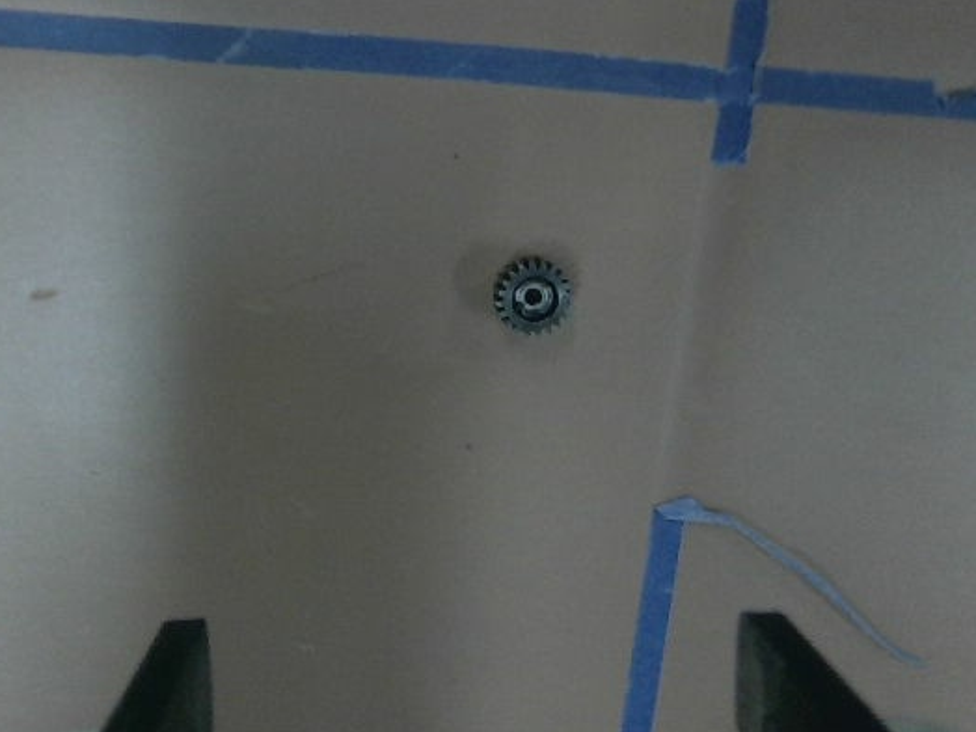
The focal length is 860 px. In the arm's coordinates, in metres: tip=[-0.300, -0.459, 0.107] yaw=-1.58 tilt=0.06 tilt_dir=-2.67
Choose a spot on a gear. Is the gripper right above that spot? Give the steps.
Gear: pixel (533, 291)
Going straight down, the gripper lands at: (434, 459)
Gap right in the image ≈ 0.030 m
Gap up in the image ≈ 0.051 m
Image right, in the arm's axes = (cos(yaw), sin(yaw)) = (cos(-1.58), sin(-1.58)) = (-0.009, -1.000)
Image up, in the arm's axes = (-sin(yaw), cos(yaw)) = (1.000, -0.009)
Move = gap right * image right + gap up * image up = 0.030 * (-0.009, -1.000) + 0.051 * (1.000, -0.009) = (0.051, -0.030) m
Goal = tip + move = (-0.300, -0.459) + (0.051, -0.030) = (-0.249, -0.489) m
Distance to move = sqrt(0.051^2 + (-0.030)^2) = 0.059 m
Lined up (within 0.02 m)? 0.059 >= 0.02, so no
